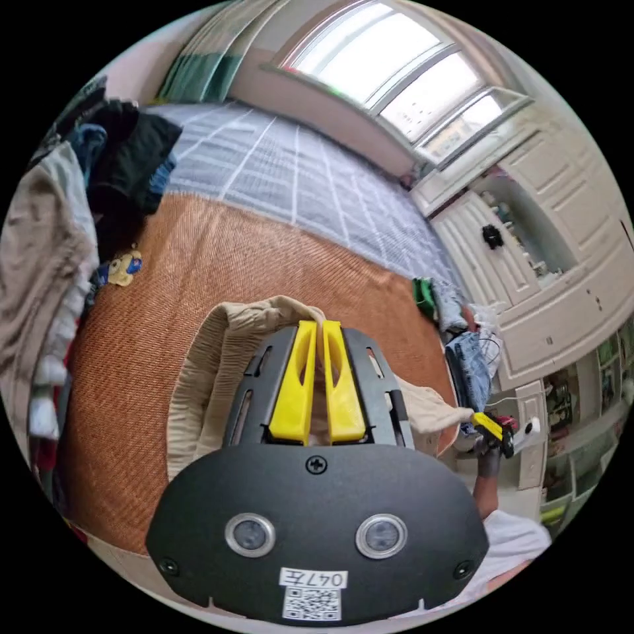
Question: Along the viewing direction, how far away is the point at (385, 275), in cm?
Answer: 116.8 cm

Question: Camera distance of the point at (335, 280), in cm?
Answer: 86.8 cm

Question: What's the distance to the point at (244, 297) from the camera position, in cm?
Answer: 57.9 cm

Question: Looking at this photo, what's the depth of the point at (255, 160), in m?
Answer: 0.916 m

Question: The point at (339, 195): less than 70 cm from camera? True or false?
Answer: false

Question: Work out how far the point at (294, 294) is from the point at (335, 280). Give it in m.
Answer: 0.260 m

